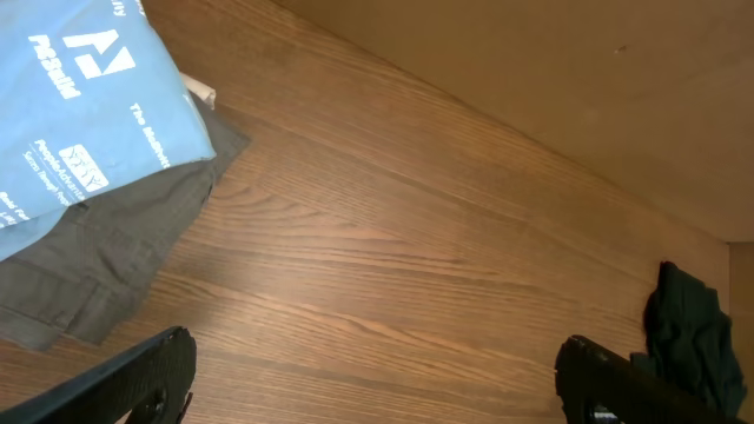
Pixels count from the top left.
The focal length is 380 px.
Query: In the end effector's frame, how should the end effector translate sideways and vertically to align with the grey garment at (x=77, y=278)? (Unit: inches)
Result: 10.3 to the left, then 4.9 down
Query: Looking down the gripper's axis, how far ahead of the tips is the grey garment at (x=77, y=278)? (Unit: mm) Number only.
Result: 200
